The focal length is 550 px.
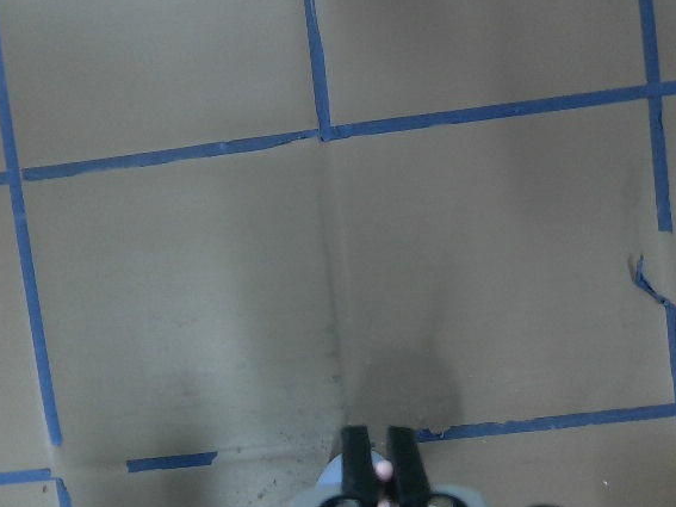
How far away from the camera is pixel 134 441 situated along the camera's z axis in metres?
0.435

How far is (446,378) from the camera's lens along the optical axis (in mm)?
418

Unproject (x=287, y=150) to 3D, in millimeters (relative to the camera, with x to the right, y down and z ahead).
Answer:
(-38, -77, 416)

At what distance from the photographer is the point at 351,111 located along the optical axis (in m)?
0.412

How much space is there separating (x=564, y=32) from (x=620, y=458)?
0.320 metres

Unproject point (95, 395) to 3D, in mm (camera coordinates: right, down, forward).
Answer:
(-191, 112, 434)

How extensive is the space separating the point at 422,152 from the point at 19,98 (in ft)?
1.022

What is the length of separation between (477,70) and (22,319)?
399mm

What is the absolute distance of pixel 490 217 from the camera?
16.14 inches

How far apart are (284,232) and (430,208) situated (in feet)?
0.367

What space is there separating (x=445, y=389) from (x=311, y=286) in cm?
12.8

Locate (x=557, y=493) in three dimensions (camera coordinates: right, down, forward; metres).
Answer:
(0.168, 0.184, 0.418)

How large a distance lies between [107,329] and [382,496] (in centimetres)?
33.3

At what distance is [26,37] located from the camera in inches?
16.62

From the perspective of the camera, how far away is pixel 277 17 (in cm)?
41.1

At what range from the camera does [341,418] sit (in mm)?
424

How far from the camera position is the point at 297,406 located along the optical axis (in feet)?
1.397

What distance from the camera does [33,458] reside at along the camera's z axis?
440 mm
